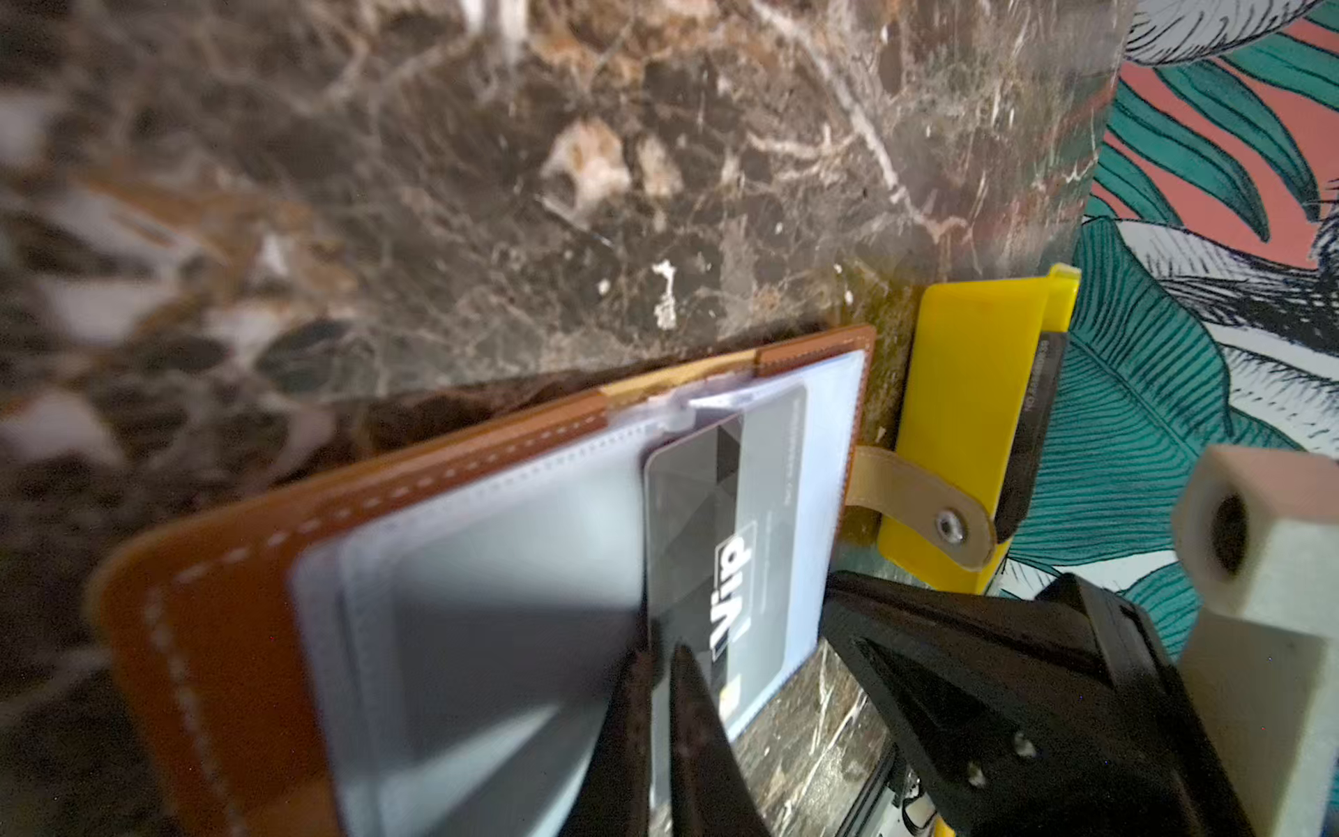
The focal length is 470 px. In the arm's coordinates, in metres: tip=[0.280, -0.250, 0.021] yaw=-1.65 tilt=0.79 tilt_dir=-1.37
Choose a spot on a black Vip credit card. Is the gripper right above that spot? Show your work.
Black Vip credit card: at (722, 478)
Spot straight below the gripper: (615, 644)
Error right in the picture ≈ 0.021 m
Error up in the picture ≈ 0.034 m
Picture right, in the arm's axes = (cos(yaw), sin(yaw)) = (cos(-1.65), sin(-1.65)) = (-0.079, -0.997)
Picture up, in the arm's axes = (-sin(yaw), cos(yaw)) = (0.997, -0.079)
Move = error right * picture right + error up * picture up = 0.021 * (-0.079, -0.997) + 0.034 * (0.997, -0.079) = (0.032, -0.024) m
New position = tip + move = (0.280, -0.250) + (0.032, -0.024) = (0.312, -0.274) m
Distance to move = sqrt(0.032^2 + (-0.024)^2) = 0.040 m
Lined up (within 0.02 m)? 0.040 >= 0.02, so no
